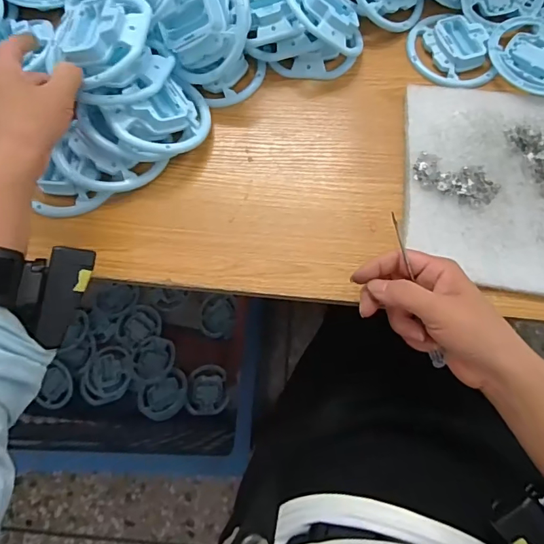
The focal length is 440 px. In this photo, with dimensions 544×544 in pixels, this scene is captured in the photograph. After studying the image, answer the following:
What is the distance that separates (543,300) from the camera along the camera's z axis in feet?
1.198

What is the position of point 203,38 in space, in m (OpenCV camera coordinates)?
(-0.063, -0.215, 0.379)

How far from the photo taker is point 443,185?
1.270 feet

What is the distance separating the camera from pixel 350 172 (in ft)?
1.355

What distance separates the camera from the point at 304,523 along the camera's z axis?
0.379 meters

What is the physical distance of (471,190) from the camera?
38.5 centimetres

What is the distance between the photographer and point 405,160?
16.13 inches

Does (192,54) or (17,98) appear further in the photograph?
(192,54)

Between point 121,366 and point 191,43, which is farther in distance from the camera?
point 121,366

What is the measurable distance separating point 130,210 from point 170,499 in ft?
2.583

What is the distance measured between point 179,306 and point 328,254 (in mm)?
749

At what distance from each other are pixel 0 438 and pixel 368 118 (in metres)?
0.380

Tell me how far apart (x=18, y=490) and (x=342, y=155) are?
1041mm

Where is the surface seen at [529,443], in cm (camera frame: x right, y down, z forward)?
(17.4, 11.1, 31.0)

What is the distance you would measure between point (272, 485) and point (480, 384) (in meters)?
0.275

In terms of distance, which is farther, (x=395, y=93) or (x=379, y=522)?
(x=395, y=93)

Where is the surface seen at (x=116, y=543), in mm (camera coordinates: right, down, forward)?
(-294, 507, 1010)

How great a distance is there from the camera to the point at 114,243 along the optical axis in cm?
41.1

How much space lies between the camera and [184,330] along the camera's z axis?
107.1cm

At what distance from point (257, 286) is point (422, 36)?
32.6cm

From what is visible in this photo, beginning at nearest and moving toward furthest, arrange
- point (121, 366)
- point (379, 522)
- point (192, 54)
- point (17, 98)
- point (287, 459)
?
point (17, 98) < point (379, 522) < point (192, 54) < point (287, 459) < point (121, 366)

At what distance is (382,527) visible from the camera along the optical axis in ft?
1.146

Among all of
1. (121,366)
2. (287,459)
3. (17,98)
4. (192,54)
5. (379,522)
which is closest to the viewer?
(17,98)
